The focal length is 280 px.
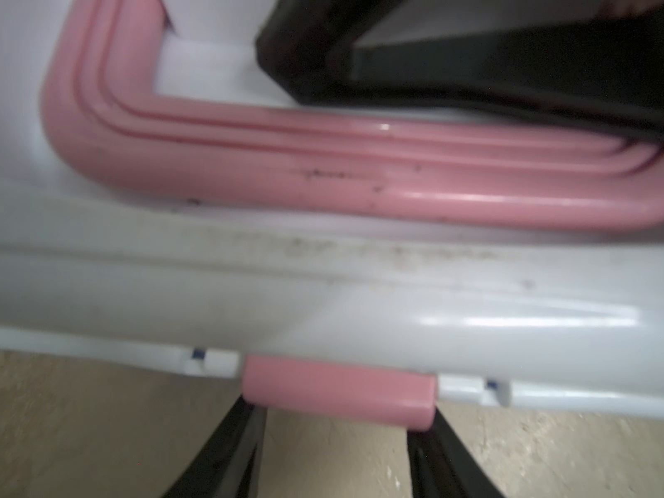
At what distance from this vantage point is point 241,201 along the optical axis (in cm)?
5.7

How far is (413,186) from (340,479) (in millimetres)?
142

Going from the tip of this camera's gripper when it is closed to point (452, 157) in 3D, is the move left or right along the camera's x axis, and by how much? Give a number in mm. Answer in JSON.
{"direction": "right", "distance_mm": 23}

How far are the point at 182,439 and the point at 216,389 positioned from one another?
26 millimetres

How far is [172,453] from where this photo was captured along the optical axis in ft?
0.465

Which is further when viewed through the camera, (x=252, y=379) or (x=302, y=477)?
(x=302, y=477)

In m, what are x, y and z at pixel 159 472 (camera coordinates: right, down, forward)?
(-0.084, 0.102, 0.140)

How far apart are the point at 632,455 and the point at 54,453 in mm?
283

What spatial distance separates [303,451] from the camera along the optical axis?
0.140 meters

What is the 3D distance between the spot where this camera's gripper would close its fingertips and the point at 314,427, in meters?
0.059

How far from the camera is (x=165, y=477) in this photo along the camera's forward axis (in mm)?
139

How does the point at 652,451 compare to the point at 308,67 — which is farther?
the point at 652,451

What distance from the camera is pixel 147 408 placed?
148mm

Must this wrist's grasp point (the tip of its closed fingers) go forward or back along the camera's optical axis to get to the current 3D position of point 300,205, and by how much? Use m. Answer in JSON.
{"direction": "back", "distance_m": 0.040}

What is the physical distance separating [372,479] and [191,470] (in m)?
0.105

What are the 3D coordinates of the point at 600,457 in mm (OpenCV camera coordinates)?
(129, 93, 135)

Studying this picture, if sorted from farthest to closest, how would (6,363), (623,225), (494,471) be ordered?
(6,363) > (494,471) > (623,225)

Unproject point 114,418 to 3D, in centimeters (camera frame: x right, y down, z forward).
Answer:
(-11.2, 8.2, 14.7)

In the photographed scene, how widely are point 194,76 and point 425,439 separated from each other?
0.109m

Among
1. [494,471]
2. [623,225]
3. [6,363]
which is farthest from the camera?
[6,363]

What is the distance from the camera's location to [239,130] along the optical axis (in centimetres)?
5.9

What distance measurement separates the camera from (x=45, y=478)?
141 millimetres

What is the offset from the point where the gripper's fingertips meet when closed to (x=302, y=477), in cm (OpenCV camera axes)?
(-1.4, 5.5, 4.1)

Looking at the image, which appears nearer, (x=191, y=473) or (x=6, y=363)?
(x=191, y=473)

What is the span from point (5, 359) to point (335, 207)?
0.217m

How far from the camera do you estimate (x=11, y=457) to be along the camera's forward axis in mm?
143

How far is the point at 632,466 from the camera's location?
13.3 cm
